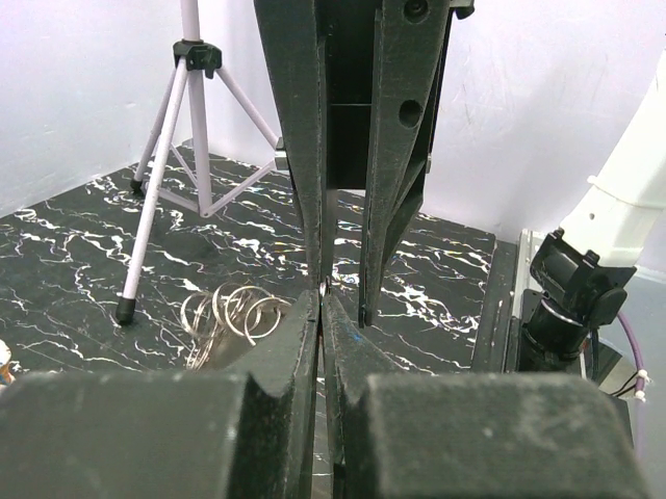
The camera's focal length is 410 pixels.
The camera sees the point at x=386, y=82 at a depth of 140mm.
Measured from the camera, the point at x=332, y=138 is 187mm away.
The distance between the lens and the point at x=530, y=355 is 484mm.
